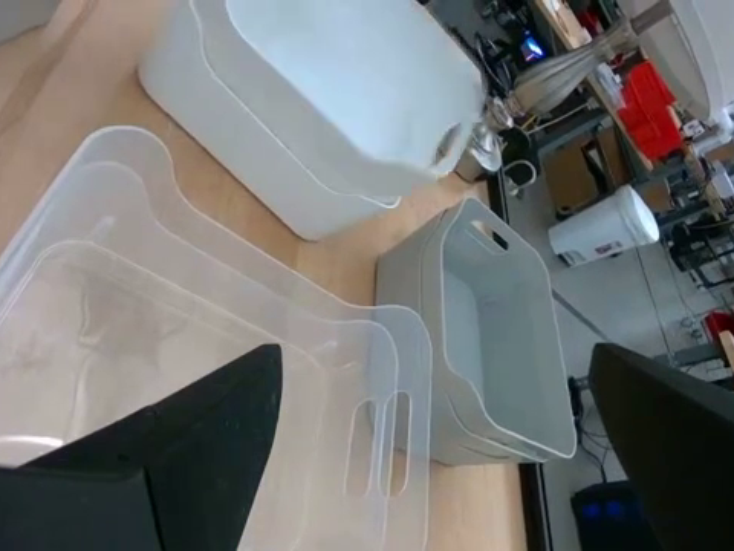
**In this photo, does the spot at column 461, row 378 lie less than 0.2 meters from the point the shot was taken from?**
no

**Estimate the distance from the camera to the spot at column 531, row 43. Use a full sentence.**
The spot at column 531, row 43 sits 3.348 meters from the camera.

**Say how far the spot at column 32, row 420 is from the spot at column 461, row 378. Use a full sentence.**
The direct distance between the spot at column 32, row 420 and the spot at column 461, row 378 works out to 0.228 meters.

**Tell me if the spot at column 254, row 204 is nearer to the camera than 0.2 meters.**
no

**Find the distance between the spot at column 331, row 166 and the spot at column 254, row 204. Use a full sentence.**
The spot at column 254, row 204 lies at a distance from the spot at column 331, row 166 of about 0.074 meters.

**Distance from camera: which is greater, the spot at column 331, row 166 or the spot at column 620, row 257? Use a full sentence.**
Comparing how far the spot at column 331, row 166 and the spot at column 620, row 257 are from the camera, the farther is the spot at column 620, row 257.

